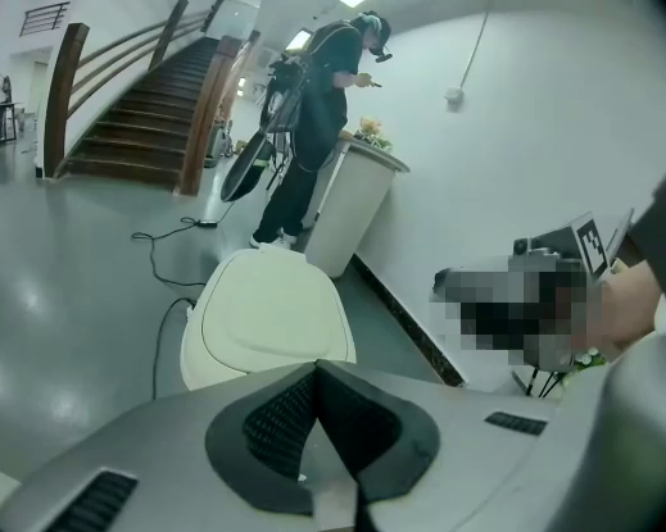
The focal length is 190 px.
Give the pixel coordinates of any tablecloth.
I can't see the tablecloth here.
At which pixel can you see a person, and how far away, in inches?
(324, 116), 30.1in
